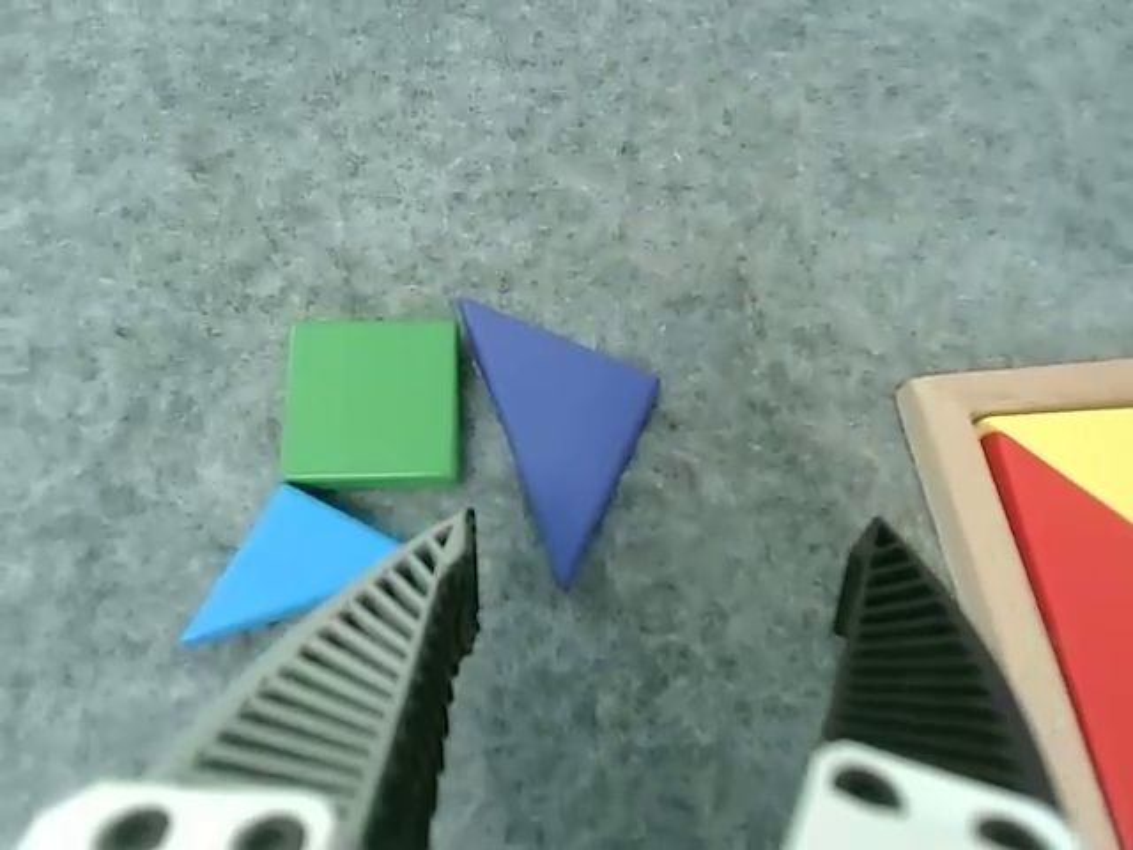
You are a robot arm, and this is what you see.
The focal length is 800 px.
- Sliding the green square toward the dark blue triangle located at x=567, y=427? Push it right or left, as the camera sees it?
= right
- Which way, right or left, should the robot turn its wrist to bring the green square to the middle of the picture?
= left
- If the light blue triangle located at x=291, y=558 and the dark blue triangle located at x=567, y=427 are sorted by x with reverse=False, which ends up last, the dark blue triangle located at x=567, y=427 or the light blue triangle located at x=291, y=558?
= the dark blue triangle
